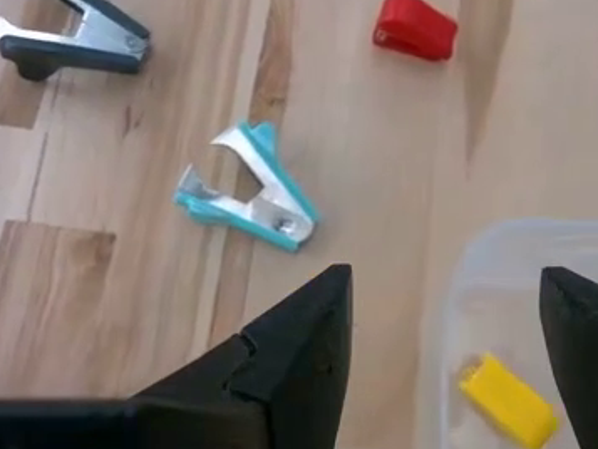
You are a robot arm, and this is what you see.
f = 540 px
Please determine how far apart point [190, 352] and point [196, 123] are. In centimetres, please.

approximately 10.0 cm

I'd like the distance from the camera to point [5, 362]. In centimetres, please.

approximately 23.5 cm

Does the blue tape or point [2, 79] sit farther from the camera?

not in this picture

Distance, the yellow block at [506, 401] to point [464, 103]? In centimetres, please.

approximately 14.0 cm

